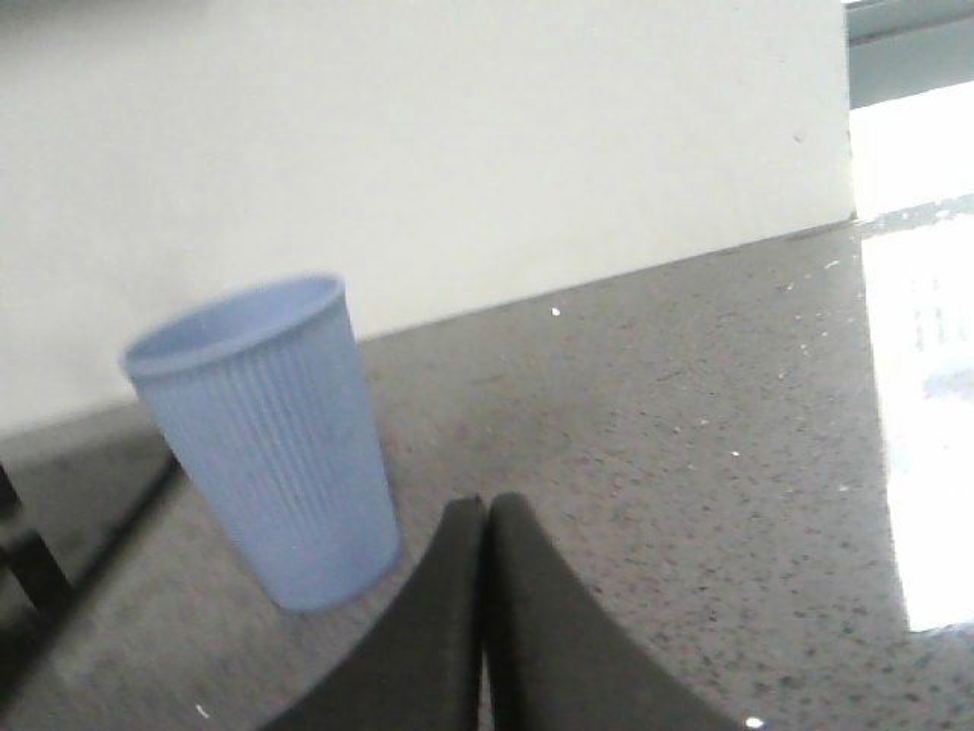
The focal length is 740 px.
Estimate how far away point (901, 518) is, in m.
0.245
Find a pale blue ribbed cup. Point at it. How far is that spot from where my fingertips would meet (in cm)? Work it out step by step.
Where the fingertips would meet: pixel (497, 552), depth: about 11.7 cm
Pale blue ribbed cup: pixel (251, 384), depth: about 23.7 cm
Ahead = object depth - fingertip depth = 23.7 - 11.7 = 12.0 cm
Right of the fingertips: about -7.7 cm
Down from the fingertips: about -2.1 cm
Total distance = sqrt(ahead^2 + right^2 + down^2) = sqrt(12.0^2 + (-7.7)^2 + (-2.1)^2) = 14.4 cm
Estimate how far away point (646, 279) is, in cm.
52.0
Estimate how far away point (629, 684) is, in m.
0.066
